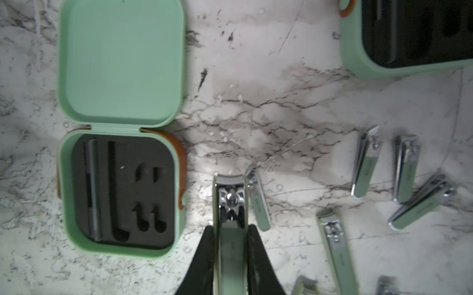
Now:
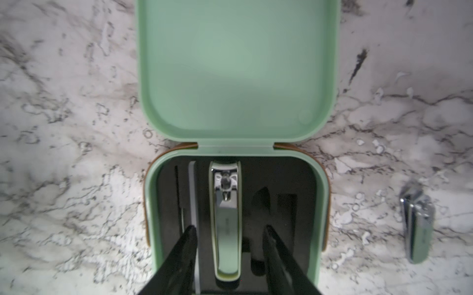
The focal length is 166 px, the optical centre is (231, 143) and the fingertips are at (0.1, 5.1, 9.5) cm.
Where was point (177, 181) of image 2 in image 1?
[85, 154]
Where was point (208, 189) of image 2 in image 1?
[104, 161]
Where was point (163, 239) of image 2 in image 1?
[75, 198]
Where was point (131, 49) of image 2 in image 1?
[54, 67]
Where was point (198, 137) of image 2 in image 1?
[96, 121]
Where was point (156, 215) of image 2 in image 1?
[69, 179]
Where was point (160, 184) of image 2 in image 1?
[74, 156]
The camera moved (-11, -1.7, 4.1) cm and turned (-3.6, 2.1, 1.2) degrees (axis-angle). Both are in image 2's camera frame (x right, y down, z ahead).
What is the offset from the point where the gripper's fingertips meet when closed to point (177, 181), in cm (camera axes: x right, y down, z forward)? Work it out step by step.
Match in image 1: (85, 154)
Lens distortion: small
Corrected for the turn = (85, 154) rotated by (3.6, -2.1, -1.2) degrees = (74, 147)
Shift in x = 74 - 177 = -103 px
Pixels from centre = 74 - 231 = -157 px
Depth = (focal length * move right - pixels from centre * move ahead) / shift = (166 * (-11) - (-157) * 4.1) / (-103) = (-1826 - (-643.7)) / (-103) = -1182.3 / (-103) = 11.5 cm
Right of the camera ≈ -3.7 cm
Down from the camera ≈ 2.5 cm
Offset = (right, down, depth) - fingertips = (-3.7, 2.5, 11.5) - (0.1, 5.1, 9.5) = (-3.8, -2.6, 2.0) cm
Between the fingers? no
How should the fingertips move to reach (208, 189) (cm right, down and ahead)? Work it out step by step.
Match in image 1: (104, 161)
Lens distortion: small
Corrected for the turn = (104, 161) rotated by (3.6, -2.1, -1.2) degrees = (95, 154)
Shift in x = 95 - 208 = -113 px
Pixels from centre = 95 - 231 = -136 px
Depth = (focal length * move right - pixels from centre * move ahead) / shift = (166 * (-11) - (-136) * 4.1) / (-113) = (-1826 - (-557.6)) / (-113) = -1268.4 / (-113) = 11.2 cm
Right of the camera ≈ -1.5 cm
Down from the camera ≈ 2.9 cm
Offset = (right, down, depth) - fingertips = (-1.5, 2.9, 11.2) - (0.1, 5.1, 9.5) = (-1.6, -2.2, 1.7) cm
Between the fingers? no
